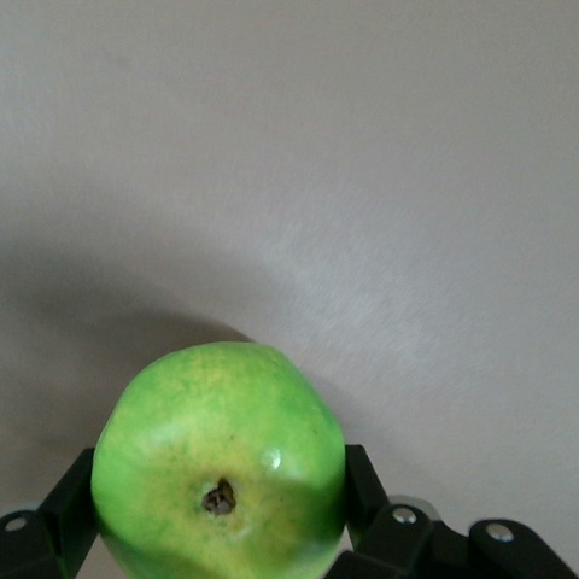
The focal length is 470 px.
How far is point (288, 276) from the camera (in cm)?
19.4
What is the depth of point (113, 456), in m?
0.119
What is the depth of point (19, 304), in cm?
18.9
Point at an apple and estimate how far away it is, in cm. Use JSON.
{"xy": [218, 471], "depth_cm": 11.2}
